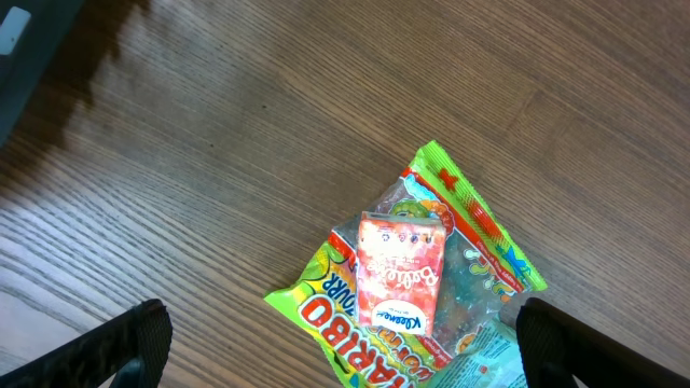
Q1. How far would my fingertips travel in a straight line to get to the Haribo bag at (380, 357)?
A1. 17.6 cm.

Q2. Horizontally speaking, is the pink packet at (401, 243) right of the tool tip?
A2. Yes.

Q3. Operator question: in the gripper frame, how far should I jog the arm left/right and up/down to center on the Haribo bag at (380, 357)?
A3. Right 2.5 cm, down 14.2 cm.

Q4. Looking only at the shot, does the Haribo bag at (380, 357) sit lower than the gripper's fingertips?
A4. Yes.

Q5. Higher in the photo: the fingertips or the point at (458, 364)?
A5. The fingertips.

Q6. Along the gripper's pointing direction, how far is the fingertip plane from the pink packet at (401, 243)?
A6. 10.3 cm.

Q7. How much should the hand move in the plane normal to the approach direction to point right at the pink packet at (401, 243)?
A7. Right 3.3 cm, down 4.5 cm.

